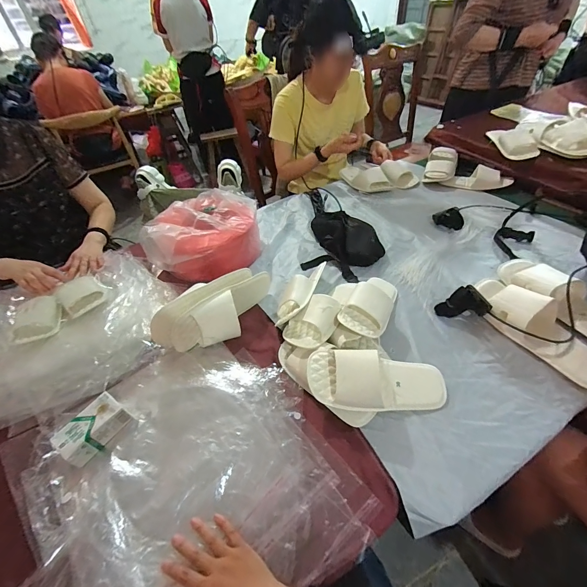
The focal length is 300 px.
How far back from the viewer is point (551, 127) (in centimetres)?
96.3

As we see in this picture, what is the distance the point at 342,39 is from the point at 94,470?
1196 millimetres

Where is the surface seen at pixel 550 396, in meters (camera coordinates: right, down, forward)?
(0.460, 0.183, 0.544)

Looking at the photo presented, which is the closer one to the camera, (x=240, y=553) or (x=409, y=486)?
(x=240, y=553)

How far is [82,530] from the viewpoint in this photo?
43.9 centimetres

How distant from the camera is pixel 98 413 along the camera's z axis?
538 millimetres

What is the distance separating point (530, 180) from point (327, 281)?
734 mm

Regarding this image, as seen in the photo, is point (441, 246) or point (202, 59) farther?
point (202, 59)

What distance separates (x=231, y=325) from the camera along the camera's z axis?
26.37 inches

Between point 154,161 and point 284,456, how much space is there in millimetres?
2369

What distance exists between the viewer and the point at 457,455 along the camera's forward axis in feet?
1.634

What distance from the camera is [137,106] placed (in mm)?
2157

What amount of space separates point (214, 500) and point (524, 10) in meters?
1.671

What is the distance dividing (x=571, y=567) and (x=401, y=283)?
80.8cm

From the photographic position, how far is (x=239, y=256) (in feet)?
2.768

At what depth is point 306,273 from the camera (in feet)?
2.697

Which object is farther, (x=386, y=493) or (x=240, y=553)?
(x=386, y=493)

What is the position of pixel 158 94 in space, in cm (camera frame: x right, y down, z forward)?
(-98.3, -145.0, 221.5)

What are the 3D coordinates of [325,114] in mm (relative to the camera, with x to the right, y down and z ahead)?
(119, -673, 1141)

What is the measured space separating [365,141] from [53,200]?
1.141m

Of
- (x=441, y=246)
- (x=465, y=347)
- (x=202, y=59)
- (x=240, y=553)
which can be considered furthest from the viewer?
(x=202, y=59)

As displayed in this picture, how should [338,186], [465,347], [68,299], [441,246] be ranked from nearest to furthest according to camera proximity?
[465,347] → [68,299] → [441,246] → [338,186]

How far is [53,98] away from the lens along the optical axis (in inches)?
70.74
